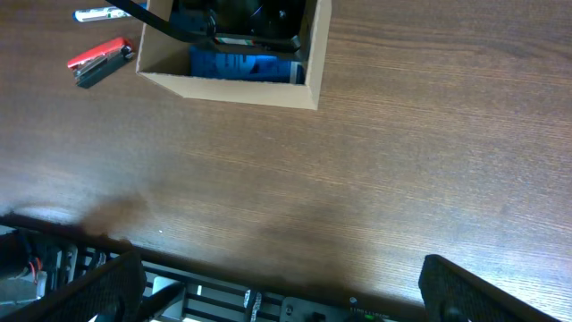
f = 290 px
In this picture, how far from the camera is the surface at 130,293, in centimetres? The surface at 130,293 sits about 8.6 cm away.
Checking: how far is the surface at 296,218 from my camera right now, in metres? About 0.373 m from the camera.
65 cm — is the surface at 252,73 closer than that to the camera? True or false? true
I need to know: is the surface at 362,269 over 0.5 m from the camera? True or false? false
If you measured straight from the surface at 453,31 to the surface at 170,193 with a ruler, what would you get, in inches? Approximately 16.6 in.
